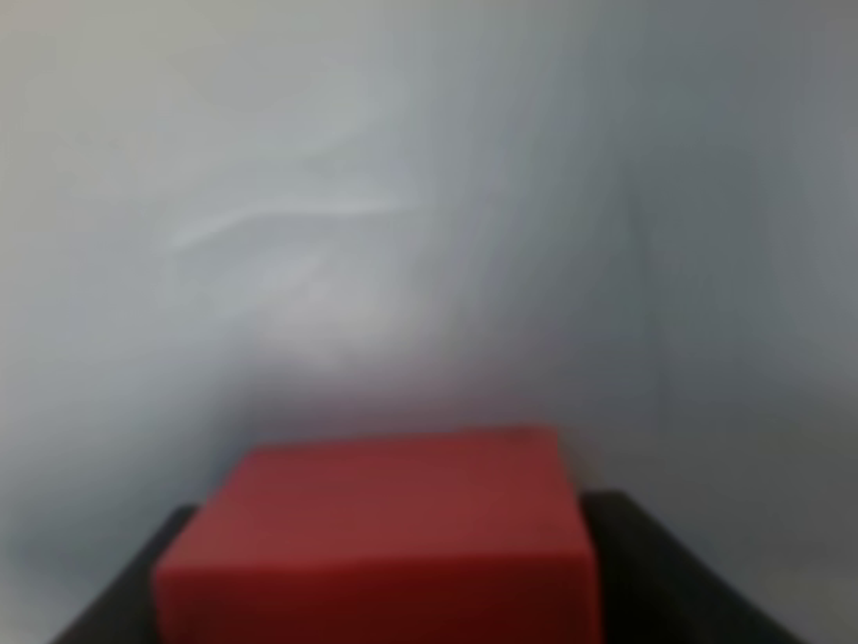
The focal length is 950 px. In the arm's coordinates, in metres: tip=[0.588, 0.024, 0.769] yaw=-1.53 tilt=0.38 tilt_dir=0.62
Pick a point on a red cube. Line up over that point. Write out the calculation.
Red cube: pixel (373, 552)
Where the gripper would land: (380, 546)
Offset right in the image ≈ 0.002 m
Offset up in the image ≈ 0.006 m
Image right, in the arm's axes = (cos(yaw), sin(yaw)) = (cos(-1.53), sin(-1.53)) = (0.041, -0.999)
Image up, in the arm's axes = (-sin(yaw), cos(yaw)) = (0.999, 0.041)
Move = offset right × image right + offset up × image up = 0.002 × (0.041, -0.999) + 0.006 × (0.999, 0.041) = (0.006, -0.002) m
Goal = tip + move = (0.588, 0.024) + (0.006, -0.002) = (0.594, 0.022) m
Length of the move = √(0.006² + (-0.002)²) = 0.006 m
Already lined up (within 0.02 m)? 0.006 < 0.02, so yes
